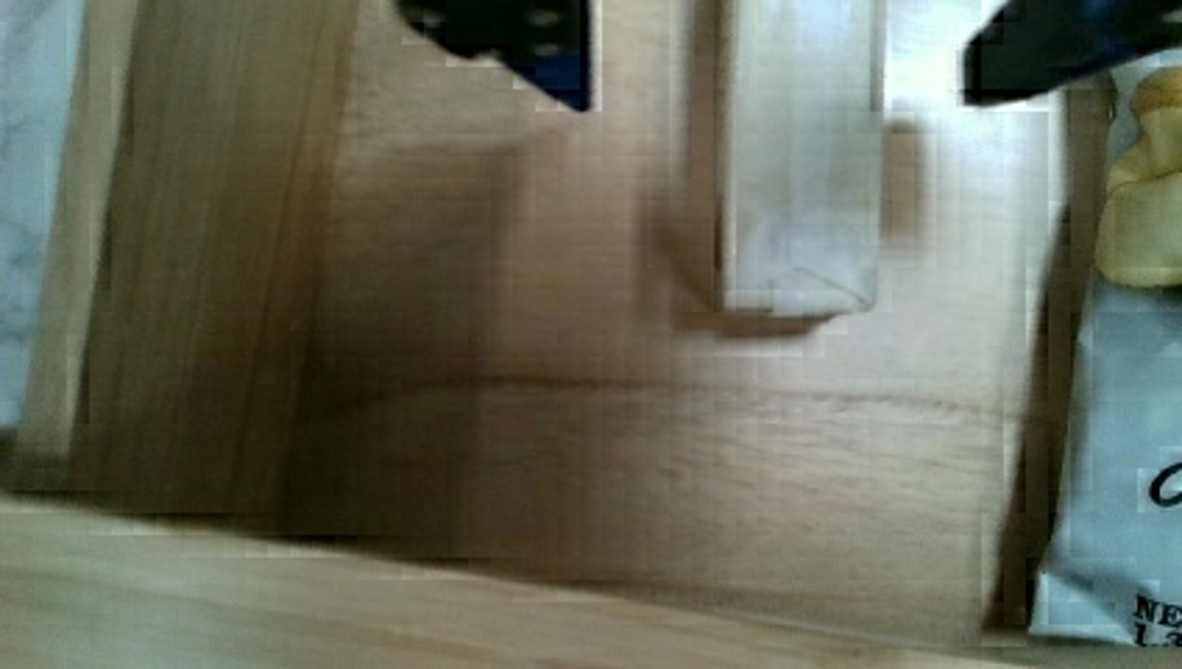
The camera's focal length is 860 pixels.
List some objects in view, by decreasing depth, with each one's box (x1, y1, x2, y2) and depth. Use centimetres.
1. white rectangular box: [0, 0, 84, 429], 24.7 cm
2. white snack bag: [1031, 50, 1182, 647], 17.8 cm

